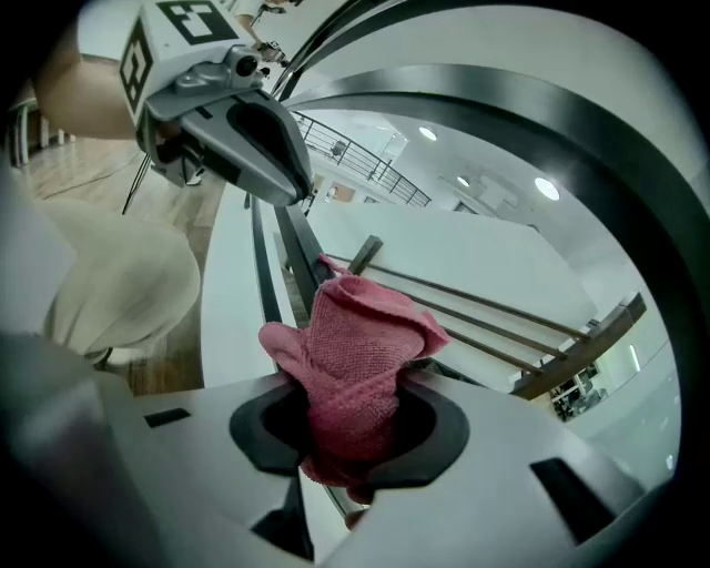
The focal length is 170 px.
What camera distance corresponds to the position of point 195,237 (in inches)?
24.15

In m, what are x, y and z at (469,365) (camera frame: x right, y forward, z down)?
(1.050, 1.226, 0.757)

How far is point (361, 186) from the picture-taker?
5.618m

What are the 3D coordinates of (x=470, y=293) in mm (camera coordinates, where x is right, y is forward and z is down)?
(1052, 1307, 117)

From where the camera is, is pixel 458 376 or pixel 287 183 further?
pixel 458 376

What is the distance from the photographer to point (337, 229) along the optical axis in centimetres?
288.3

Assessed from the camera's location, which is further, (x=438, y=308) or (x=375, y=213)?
(x=375, y=213)

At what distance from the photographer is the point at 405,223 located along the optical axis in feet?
6.172

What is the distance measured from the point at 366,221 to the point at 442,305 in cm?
154.5

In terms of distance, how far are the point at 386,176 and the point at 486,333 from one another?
656.4 centimetres

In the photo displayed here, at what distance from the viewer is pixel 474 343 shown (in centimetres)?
123.8

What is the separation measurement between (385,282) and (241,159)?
6.567ft

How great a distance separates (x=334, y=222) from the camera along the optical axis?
2.987 m

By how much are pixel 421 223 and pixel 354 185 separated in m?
4.704

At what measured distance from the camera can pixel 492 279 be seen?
3.887ft

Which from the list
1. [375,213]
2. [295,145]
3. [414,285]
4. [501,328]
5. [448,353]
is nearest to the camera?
[295,145]

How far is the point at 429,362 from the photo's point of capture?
4.597ft

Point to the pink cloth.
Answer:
[362,345]
